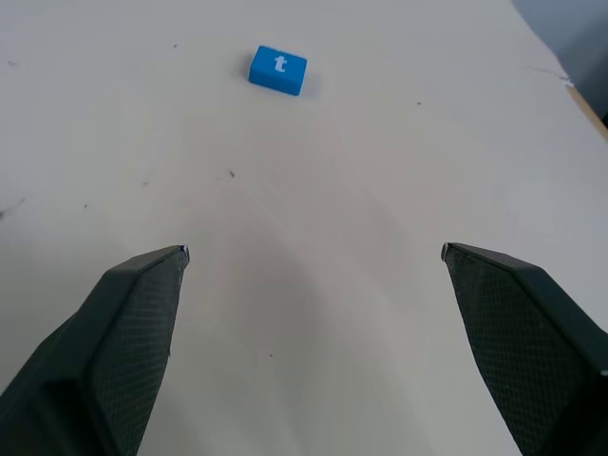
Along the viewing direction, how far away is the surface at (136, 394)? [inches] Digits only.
2.7
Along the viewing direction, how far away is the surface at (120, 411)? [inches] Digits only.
2.5
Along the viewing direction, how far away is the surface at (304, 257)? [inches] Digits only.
6.2
